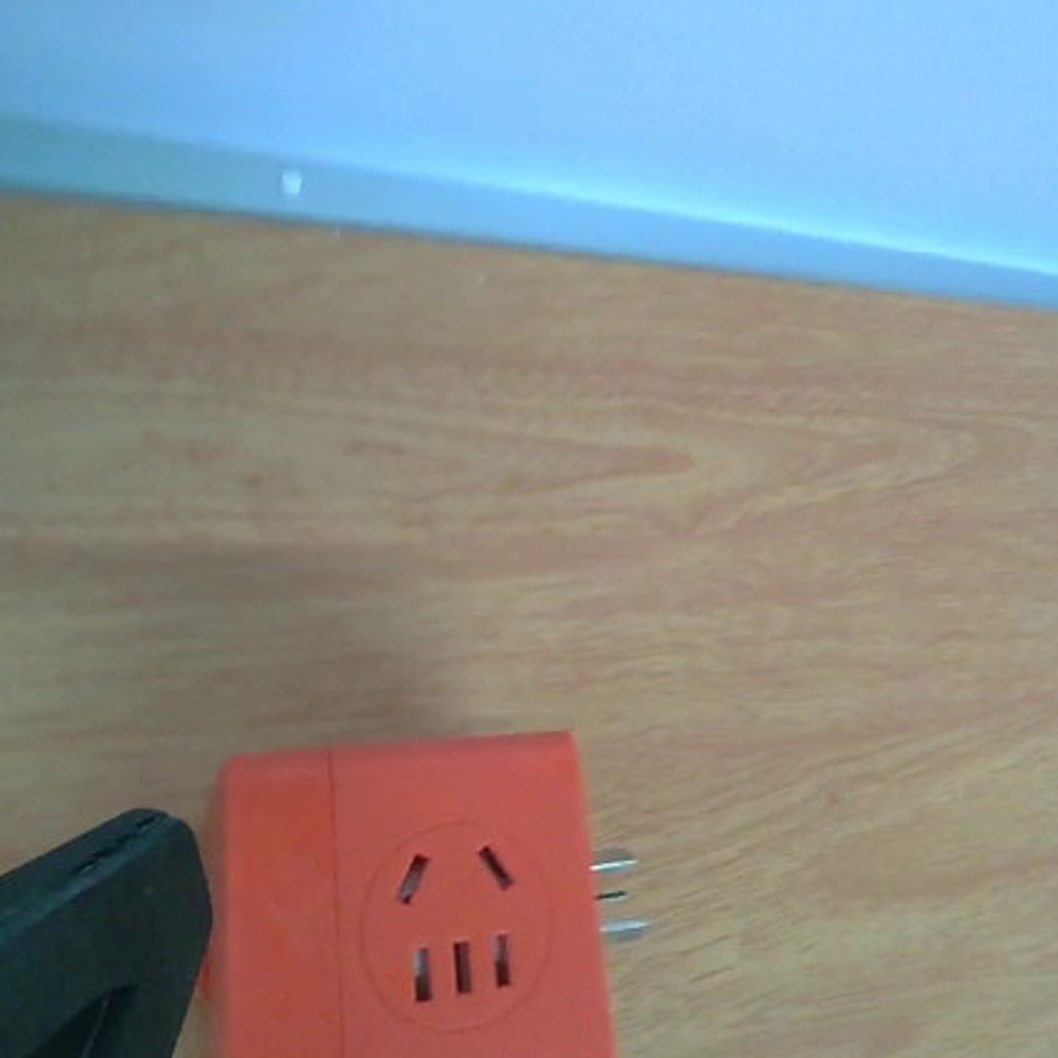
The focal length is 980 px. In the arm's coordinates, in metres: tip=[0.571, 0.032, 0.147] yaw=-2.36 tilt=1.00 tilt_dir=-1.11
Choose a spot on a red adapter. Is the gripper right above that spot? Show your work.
Red adapter: at (410, 956)
Going straight down, the gripper lands at: (458, 923)
Gap right in the image ≈ -0.008 m
Gap up in the image ≈ -0.005 m
Image right, in the arm's axes = (cos(yaw), sin(yaw)) = (cos(-2.36), sin(-2.36)) = (-0.710, -0.704)
Image up, in the arm's axes = (-sin(yaw), cos(yaw)) = (0.704, -0.710)
Move = gap right · image right + gap up · image up = -0.008 · (-0.710, -0.704) + (-0.005) · (0.704, -0.710) = (0.002, 0.009) m
New position = tip + move = (0.571, 0.032) + (0.002, 0.009) = (0.573, 0.041) m
Distance to move = √(0.002² + 0.009²) = 0.009 m
Lined up (within 0.02 m)? 0.009 < 0.02, so yes
